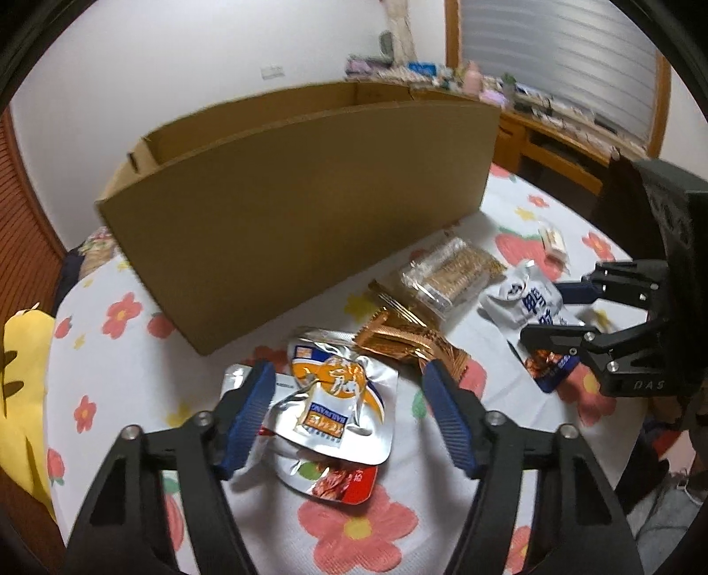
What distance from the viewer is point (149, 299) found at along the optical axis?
20.0 cm

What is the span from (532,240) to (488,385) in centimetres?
18.1

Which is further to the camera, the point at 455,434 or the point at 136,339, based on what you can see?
the point at 136,339

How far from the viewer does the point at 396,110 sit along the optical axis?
127 millimetres

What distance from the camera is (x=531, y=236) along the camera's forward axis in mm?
242

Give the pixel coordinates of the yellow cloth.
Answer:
[21,389]

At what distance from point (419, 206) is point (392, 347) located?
0.379 ft

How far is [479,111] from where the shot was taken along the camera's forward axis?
0.166 m

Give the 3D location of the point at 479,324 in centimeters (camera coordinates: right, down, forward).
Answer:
(8.9, 2.2, 17.4)

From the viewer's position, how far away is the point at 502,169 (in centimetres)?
36.4

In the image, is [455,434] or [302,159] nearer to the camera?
[455,434]

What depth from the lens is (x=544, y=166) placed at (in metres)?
1.143

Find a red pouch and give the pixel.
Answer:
(340, 480)

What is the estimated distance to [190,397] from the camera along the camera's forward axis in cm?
14.3

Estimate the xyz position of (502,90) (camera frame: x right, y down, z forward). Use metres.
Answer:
(0.898, -1.213, 1.085)

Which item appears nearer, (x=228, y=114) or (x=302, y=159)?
(x=302, y=159)

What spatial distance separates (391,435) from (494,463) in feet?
0.222

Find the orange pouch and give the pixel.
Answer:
[339, 400]

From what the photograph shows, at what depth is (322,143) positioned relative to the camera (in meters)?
0.118

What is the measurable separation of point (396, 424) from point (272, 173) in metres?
0.142
